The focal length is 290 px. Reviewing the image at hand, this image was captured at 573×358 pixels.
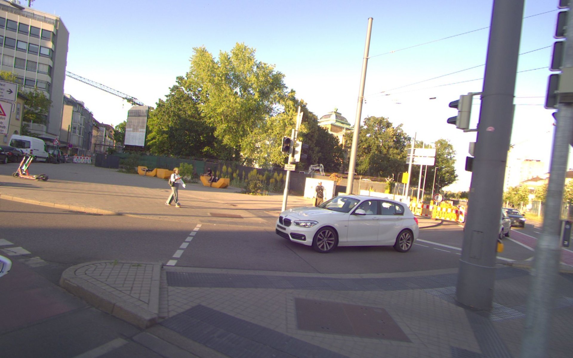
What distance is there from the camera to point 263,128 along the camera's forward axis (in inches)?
1883

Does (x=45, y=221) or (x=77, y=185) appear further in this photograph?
(x=77, y=185)

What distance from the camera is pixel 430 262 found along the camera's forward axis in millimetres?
7464

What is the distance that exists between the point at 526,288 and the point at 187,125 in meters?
50.9

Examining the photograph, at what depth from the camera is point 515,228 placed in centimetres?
2425

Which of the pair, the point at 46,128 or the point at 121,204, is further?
the point at 46,128

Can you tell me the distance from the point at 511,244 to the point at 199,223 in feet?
45.2

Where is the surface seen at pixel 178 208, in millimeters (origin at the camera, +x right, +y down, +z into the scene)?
(-4520, 836, 12119)

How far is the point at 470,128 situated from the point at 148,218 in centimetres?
888

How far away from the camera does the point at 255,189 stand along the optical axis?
25.2 metres

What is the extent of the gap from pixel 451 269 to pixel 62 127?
3768 inches

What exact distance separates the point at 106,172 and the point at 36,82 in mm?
42167

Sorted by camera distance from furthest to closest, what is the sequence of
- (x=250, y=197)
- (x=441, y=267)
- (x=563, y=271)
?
(x=250, y=197)
(x=441, y=267)
(x=563, y=271)

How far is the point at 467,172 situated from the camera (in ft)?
15.9

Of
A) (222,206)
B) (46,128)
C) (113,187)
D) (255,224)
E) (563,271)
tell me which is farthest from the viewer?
(46,128)

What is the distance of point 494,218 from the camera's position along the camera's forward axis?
4.39 m

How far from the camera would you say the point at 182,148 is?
49716 millimetres

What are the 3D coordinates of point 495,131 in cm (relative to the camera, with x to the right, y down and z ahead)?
(314, -81, 446)

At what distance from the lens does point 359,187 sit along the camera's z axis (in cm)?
2769

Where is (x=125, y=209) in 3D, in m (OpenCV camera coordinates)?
(-5.65, 0.75, 10.23)

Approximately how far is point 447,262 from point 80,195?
13688mm

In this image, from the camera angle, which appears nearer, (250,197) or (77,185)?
(77,185)

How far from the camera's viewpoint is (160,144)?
67.2 m
